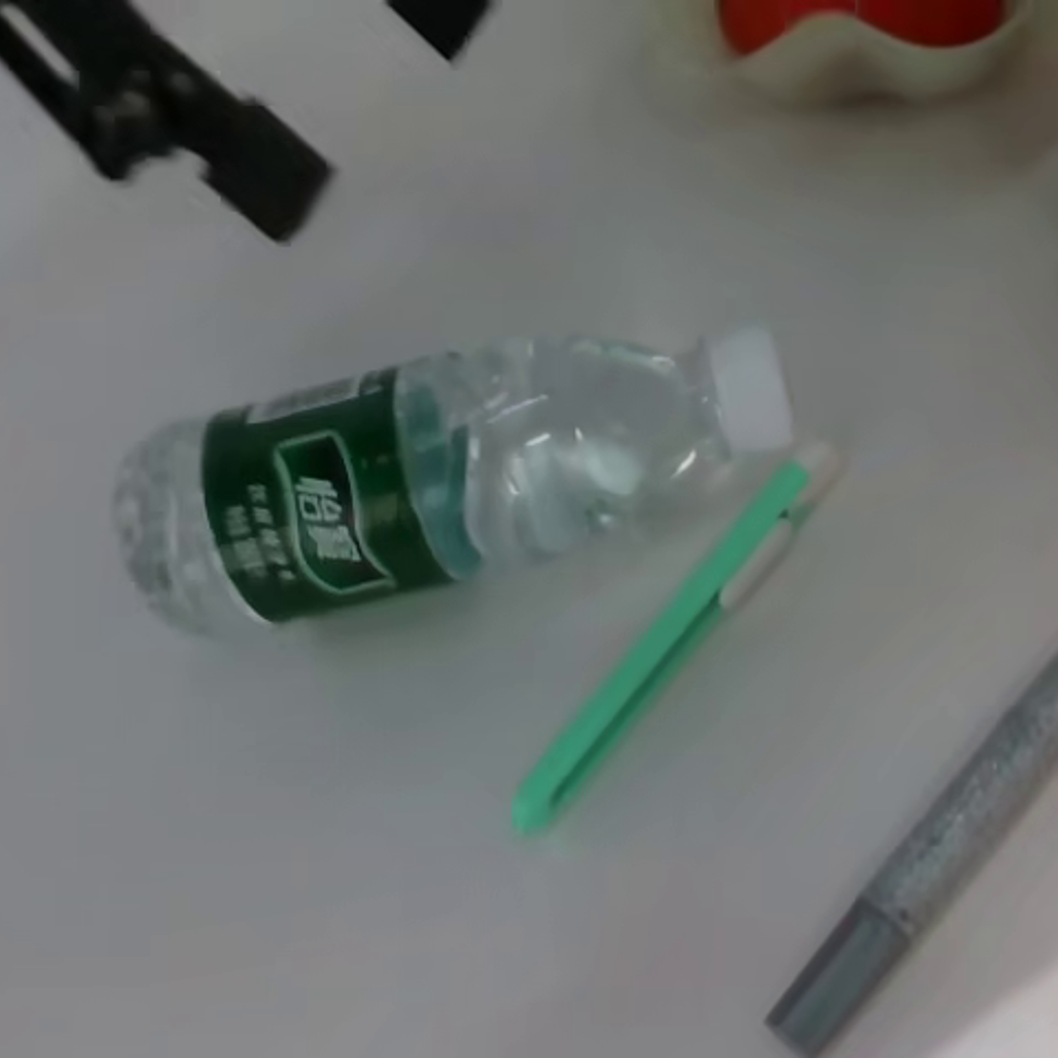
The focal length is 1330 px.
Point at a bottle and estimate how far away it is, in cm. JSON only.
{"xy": [444, 468], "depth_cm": 33.4}
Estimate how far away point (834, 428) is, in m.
0.365
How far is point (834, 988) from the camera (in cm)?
27.9
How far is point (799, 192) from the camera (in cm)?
41.6
